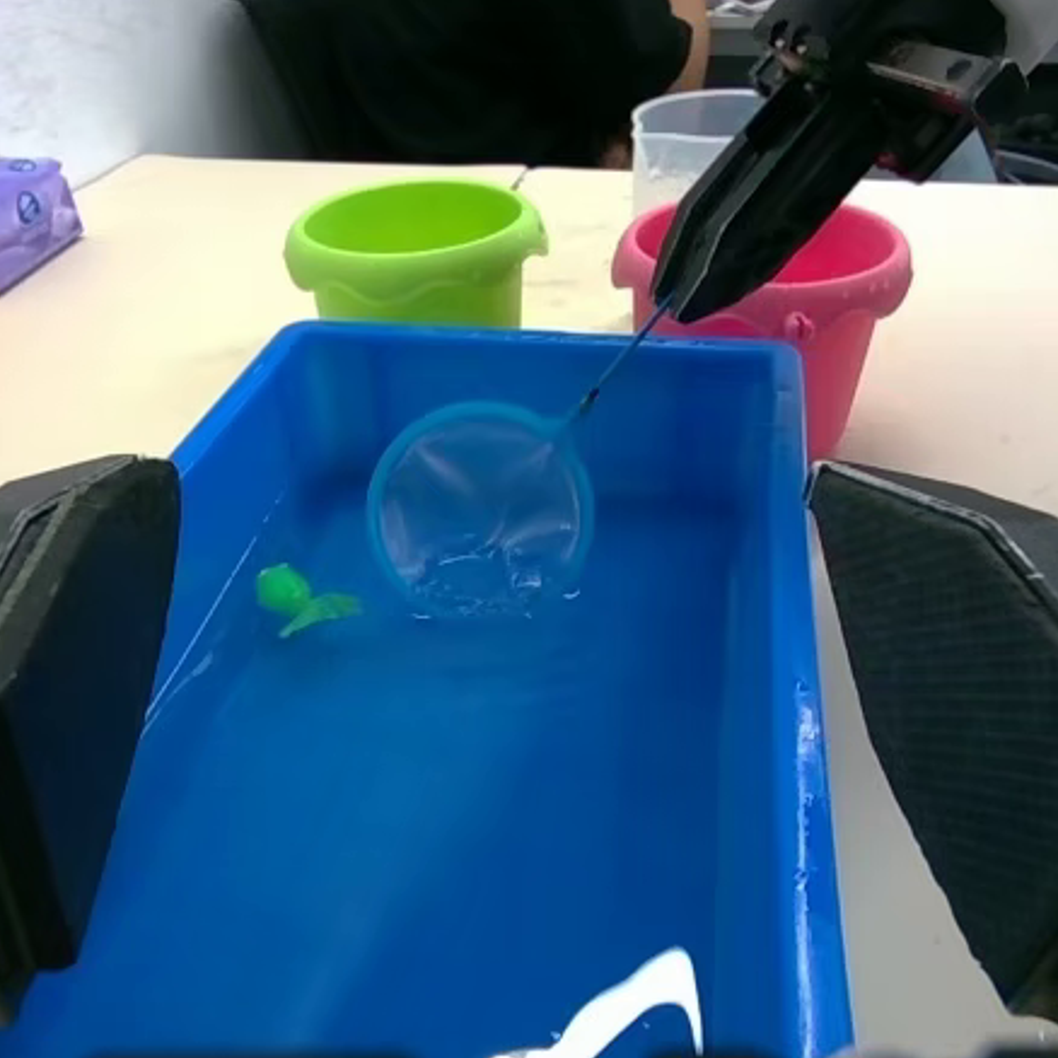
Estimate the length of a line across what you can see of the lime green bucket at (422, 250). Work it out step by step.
Actual size: about 10.4 cm
Edge pixels: (286, 244), (525, 256)
Apparent size = sqrt((525 - 286)^2 + (256 - 244)^2) = 239 px
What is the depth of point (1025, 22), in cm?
22.9
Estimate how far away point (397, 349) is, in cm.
34.5
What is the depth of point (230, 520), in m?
0.309
